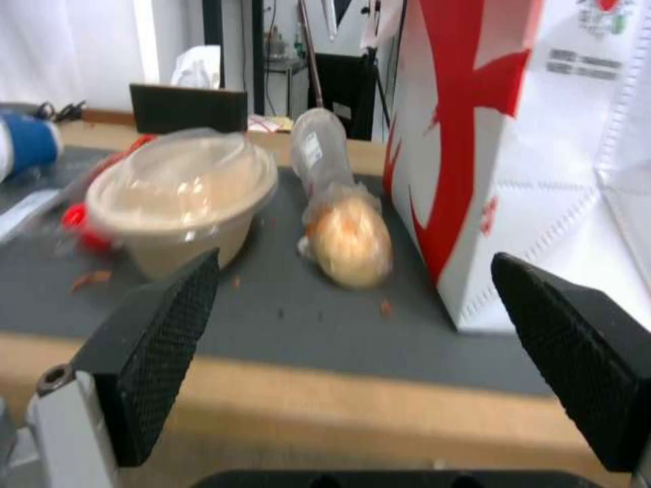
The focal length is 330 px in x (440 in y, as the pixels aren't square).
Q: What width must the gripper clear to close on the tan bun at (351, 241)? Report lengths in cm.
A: 7.0 cm
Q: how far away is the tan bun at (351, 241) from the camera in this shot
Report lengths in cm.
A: 30.4 cm
